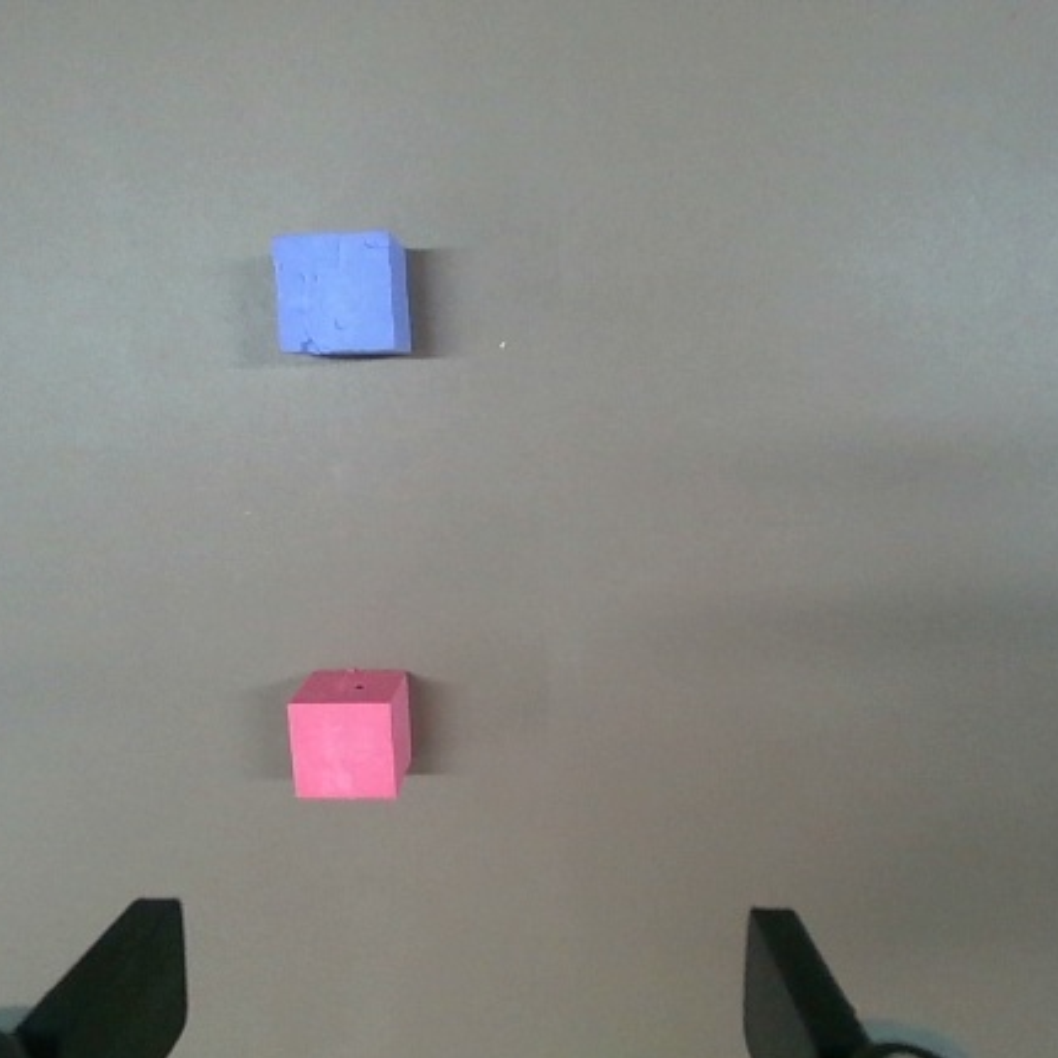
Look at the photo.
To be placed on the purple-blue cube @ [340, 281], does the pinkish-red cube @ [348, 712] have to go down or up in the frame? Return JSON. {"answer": "up"}
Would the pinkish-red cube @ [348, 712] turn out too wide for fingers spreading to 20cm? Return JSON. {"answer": false}
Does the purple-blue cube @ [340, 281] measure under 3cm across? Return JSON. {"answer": false}
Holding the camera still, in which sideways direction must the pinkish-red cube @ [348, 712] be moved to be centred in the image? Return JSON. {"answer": "right"}
